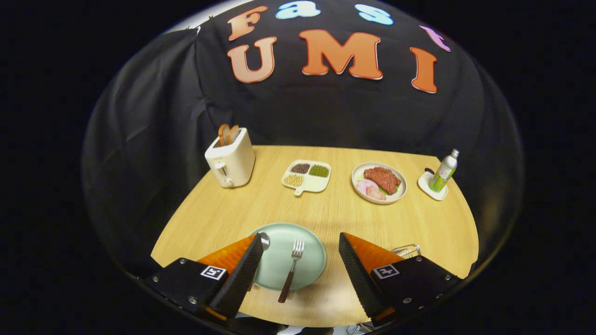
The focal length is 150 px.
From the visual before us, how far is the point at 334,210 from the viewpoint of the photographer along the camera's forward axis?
1.394 feet

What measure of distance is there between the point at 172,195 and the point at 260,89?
958 mm

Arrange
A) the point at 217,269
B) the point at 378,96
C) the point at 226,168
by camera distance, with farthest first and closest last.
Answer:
1. the point at 378,96
2. the point at 226,168
3. the point at 217,269

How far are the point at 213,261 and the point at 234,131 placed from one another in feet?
1.72

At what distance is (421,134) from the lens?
1.875ft

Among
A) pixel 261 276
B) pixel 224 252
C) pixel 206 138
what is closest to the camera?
pixel 224 252

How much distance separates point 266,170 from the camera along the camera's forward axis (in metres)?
0.62

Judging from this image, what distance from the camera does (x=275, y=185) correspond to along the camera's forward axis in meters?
0.54

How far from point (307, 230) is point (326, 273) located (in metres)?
0.14

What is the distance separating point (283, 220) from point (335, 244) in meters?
0.17

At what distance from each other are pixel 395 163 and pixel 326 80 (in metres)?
0.51

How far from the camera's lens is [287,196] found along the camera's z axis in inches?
19.30

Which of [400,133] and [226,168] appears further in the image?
[400,133]

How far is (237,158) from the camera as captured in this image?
0.47m

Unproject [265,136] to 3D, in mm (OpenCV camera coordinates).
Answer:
(-203, -239, 808)

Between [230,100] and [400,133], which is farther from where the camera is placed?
[230,100]

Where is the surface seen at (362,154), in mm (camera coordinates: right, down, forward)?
(287, -104, 672)

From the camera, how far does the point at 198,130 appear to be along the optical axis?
760 mm

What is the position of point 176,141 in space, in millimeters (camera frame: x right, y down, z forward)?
(-776, -226, 687)

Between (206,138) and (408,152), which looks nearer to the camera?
(408,152)

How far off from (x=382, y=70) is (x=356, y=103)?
8.71 inches

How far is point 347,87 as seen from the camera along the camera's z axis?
527 millimetres

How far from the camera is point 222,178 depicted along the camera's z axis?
495mm
